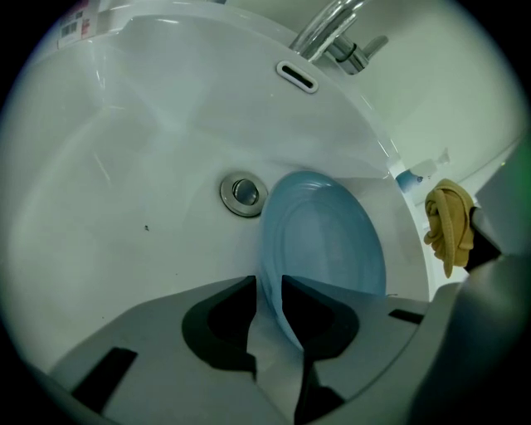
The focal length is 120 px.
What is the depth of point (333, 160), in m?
0.185
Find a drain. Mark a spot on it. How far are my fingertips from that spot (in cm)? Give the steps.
Where the fingertips would meet: at (276, 271), depth ≈ 11.0 cm
Drain: at (244, 193), depth ≈ 14.6 cm
Ahead = object depth − fingertip depth = 14.6 − 11.0 = 3.6 cm
Right of the fingertips ≈ -3.6 cm
Down from the fingertips ≈ -7.7 cm
Straight-line distance = √(ahead² + right² + down²) = √(3.6² + (-3.6)² + (-7.7)²) = 9.2 cm
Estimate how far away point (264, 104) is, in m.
0.122
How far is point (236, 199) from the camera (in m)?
0.139
